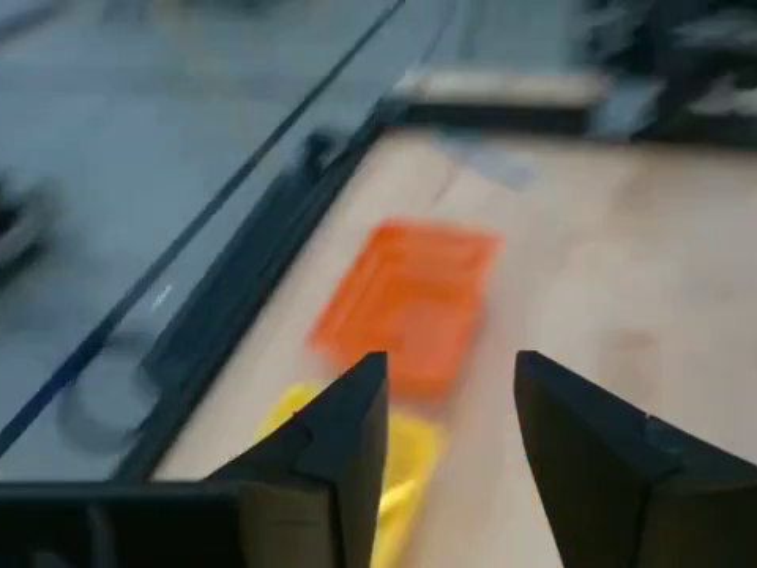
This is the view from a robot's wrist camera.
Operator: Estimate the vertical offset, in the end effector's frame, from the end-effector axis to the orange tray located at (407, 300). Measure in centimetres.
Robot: 11.6cm down.
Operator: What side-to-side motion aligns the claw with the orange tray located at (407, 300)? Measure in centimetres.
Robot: 1.3cm to the left.
